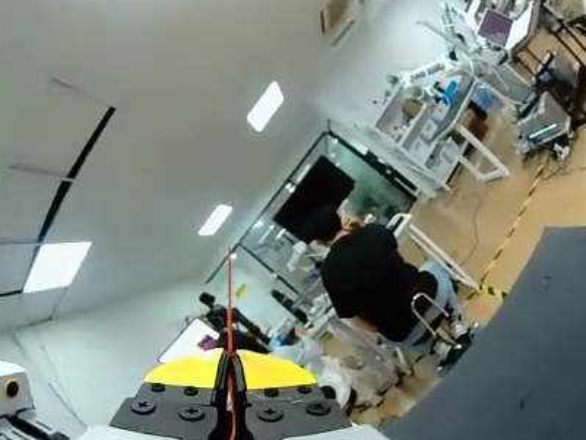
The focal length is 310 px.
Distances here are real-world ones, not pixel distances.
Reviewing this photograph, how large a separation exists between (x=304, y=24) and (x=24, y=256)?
11.805 ft

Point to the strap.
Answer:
(230, 326)

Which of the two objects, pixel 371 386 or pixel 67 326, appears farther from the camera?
pixel 67 326

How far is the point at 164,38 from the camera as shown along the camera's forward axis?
5.411ft

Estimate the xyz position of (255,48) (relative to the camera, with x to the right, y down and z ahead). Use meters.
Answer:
(-0.299, -1.634, 2.616)

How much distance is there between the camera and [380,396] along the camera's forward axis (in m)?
1.853

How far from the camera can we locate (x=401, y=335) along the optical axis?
140.2cm

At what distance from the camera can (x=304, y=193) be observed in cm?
225.7

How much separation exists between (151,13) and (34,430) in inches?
79.01

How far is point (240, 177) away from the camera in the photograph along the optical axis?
14.874 feet

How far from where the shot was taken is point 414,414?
1.391 feet

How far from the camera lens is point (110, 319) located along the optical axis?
3314 millimetres

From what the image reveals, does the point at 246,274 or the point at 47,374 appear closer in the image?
the point at 47,374

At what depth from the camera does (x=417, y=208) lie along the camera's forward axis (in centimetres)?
524.4

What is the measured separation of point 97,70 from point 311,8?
2.519m

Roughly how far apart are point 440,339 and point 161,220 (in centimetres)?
311.0

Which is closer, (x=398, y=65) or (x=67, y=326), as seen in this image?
(x=67, y=326)

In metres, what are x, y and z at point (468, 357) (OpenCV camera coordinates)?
(0.308, 0.224, 0.422)
